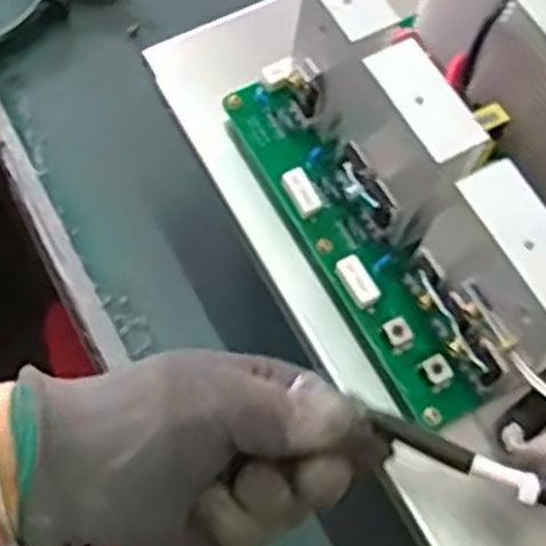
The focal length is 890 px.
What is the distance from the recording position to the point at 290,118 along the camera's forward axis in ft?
1.471

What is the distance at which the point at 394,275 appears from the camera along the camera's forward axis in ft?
1.374

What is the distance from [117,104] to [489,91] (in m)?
0.264

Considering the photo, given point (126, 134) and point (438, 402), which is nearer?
point (438, 402)

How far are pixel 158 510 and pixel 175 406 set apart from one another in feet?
0.145

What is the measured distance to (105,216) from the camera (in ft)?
1.860

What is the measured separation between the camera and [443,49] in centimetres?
43.6

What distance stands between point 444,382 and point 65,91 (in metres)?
0.341

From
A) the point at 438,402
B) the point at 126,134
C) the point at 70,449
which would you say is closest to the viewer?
the point at 70,449

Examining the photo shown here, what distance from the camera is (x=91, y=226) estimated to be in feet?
1.851

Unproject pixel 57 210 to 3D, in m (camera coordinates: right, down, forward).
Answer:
(-0.139, -0.040, 0.568)

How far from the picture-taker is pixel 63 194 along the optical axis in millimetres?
572

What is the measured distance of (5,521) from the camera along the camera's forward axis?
0.337m

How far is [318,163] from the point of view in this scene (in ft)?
1.432

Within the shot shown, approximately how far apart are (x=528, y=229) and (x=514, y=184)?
0.018m

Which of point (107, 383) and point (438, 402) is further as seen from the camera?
point (438, 402)

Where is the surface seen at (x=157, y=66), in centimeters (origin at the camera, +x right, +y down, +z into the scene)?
(-6.3, -11.1, 47.1)

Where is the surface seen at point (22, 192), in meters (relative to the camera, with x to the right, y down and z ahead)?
(-0.166, -0.053, 0.578)

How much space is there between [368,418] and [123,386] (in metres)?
0.095

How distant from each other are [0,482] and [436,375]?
18.6 cm

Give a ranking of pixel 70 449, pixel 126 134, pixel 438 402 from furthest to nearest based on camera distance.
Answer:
1. pixel 126 134
2. pixel 438 402
3. pixel 70 449

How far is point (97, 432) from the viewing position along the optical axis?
339 mm
